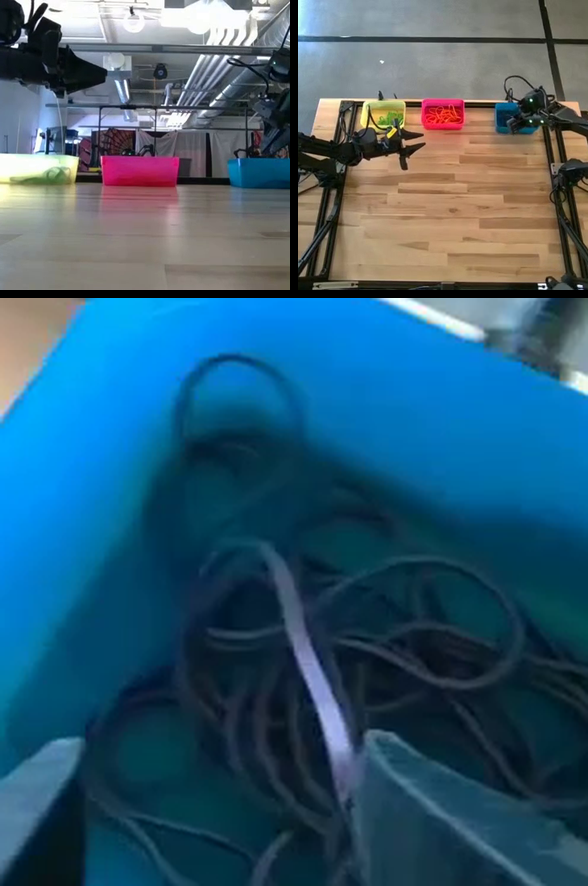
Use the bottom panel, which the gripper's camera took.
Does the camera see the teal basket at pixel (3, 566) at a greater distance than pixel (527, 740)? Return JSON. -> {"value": false}
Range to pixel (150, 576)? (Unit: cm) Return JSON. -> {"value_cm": 20.4}
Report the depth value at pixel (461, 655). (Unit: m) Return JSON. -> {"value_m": 0.191}
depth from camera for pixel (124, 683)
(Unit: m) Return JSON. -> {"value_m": 0.195}
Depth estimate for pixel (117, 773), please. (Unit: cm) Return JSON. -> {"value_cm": 18.9}
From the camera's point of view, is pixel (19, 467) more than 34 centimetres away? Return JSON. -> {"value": false}
